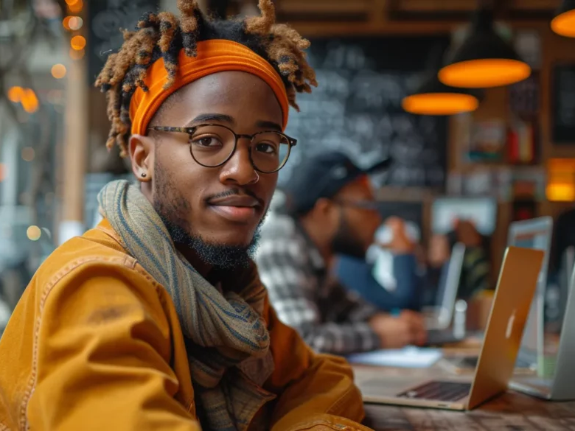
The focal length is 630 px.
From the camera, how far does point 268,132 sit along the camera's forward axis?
1.21m

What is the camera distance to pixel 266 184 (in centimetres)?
123

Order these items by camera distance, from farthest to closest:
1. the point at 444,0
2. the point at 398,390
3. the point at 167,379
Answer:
the point at 444,0 → the point at 398,390 → the point at 167,379

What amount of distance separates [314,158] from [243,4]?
3019 mm

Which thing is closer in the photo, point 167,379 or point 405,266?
point 167,379

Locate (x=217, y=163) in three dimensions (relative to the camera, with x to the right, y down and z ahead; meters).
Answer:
(-0.13, -0.09, 1.16)

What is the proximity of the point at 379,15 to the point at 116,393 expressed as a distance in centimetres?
553

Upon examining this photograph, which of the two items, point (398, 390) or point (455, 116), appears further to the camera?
point (455, 116)

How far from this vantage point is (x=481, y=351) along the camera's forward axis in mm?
1409

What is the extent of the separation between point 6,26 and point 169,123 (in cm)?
282

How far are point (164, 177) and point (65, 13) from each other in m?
3.10

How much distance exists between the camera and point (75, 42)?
172 inches

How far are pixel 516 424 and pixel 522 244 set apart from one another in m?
1.19

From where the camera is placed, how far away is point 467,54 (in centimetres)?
339

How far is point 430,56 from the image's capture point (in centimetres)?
589

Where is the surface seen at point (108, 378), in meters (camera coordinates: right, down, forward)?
(-0.24, 0.22, 0.83)

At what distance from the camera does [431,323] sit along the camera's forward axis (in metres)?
3.67

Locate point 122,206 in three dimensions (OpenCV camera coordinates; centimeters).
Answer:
(-30, -2, 113)

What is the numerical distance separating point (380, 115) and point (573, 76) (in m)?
1.82

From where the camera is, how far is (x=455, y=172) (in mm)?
5936

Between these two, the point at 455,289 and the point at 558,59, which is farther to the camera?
the point at 558,59

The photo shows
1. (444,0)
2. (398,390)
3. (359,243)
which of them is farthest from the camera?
(444,0)

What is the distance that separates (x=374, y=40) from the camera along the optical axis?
595 cm
